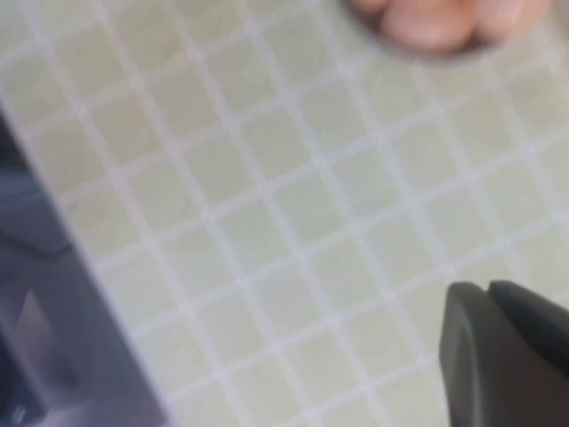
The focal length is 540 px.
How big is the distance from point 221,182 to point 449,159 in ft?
0.469

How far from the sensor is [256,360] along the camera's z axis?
341mm

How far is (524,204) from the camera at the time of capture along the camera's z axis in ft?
1.106

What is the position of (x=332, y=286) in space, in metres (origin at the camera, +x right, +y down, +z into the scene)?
(0.035, 0.042, 0.339)

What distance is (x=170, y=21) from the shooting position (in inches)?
13.21

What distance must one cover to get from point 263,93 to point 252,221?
80 millimetres

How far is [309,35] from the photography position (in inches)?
13.20

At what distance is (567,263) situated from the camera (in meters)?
0.338

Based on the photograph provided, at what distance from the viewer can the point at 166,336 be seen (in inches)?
13.41

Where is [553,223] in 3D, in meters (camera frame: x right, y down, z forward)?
(0.172, 0.003, 0.337)

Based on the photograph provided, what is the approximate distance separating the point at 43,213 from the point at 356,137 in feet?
0.704

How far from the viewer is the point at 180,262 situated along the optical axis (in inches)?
13.37

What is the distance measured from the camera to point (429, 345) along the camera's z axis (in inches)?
13.35

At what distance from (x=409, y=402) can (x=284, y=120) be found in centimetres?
19.4

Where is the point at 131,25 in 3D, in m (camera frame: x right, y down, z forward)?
(-0.090, -0.121, 0.335)

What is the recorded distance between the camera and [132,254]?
0.340m

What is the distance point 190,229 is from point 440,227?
15.7 cm

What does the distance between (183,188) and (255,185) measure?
4.5cm
